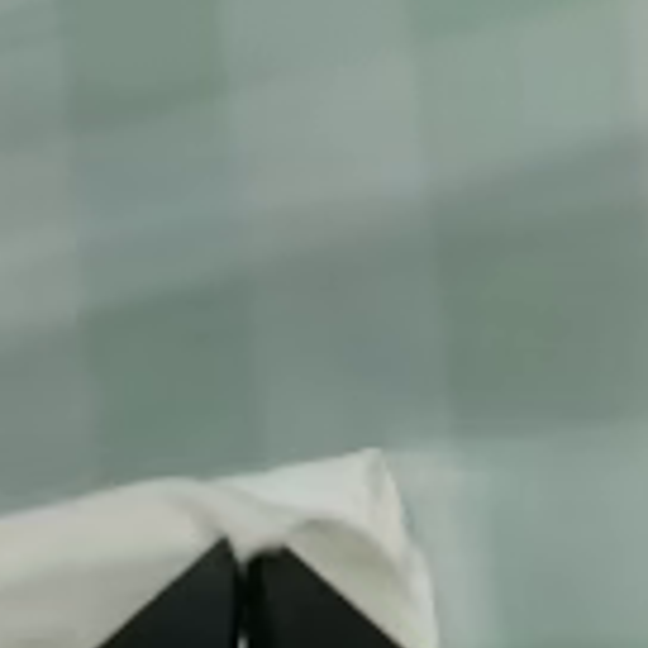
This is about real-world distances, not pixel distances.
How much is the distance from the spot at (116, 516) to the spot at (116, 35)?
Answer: About 10.6 centimetres.
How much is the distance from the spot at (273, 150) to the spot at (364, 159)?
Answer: About 2.0 centimetres.
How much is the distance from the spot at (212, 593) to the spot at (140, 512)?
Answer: About 7.3 centimetres.
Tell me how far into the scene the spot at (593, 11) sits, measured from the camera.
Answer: About 21.0 centimetres.
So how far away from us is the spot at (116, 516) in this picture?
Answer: About 23.5 centimetres.
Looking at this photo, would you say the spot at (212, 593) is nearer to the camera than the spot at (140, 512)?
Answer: Yep.
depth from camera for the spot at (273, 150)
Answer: About 22.8 centimetres.
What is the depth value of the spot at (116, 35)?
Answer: About 24.1 centimetres.
